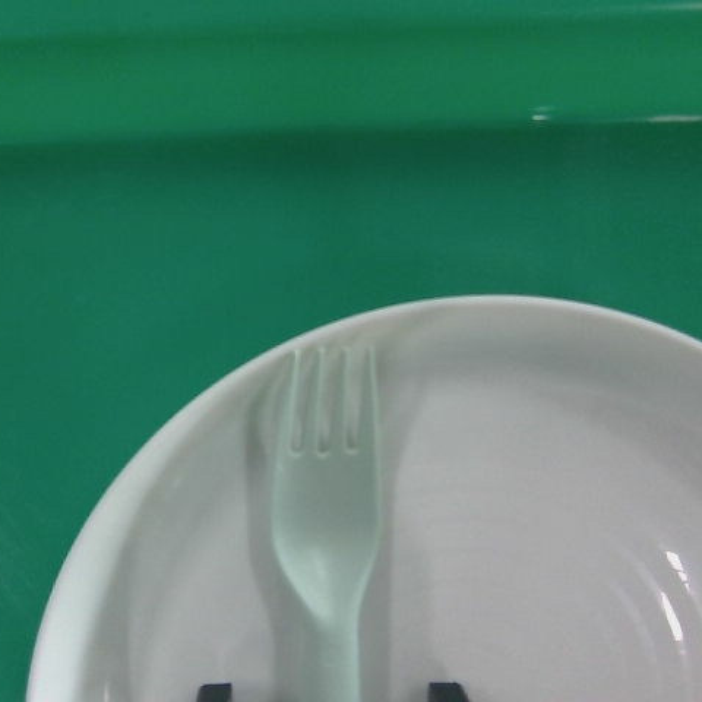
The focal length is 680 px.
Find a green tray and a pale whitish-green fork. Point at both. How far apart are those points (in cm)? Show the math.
Green tray: pixel (82, 205), depth ≈ 15.4 cm
Pale whitish-green fork: pixel (326, 527), depth ≈ 14.8 cm
Difference across the image ≈ 9.0 cm
Depth difference = 15.4 − 14.8 = 0.6 cm
Distance = √(difference across the image² + depth difference²) = √(9.0² + 0.6²) = 9.0 cm
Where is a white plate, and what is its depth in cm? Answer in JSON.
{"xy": [566, 559], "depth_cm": 15.0}
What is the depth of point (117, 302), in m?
0.16
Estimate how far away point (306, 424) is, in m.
0.15
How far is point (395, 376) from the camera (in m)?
0.15
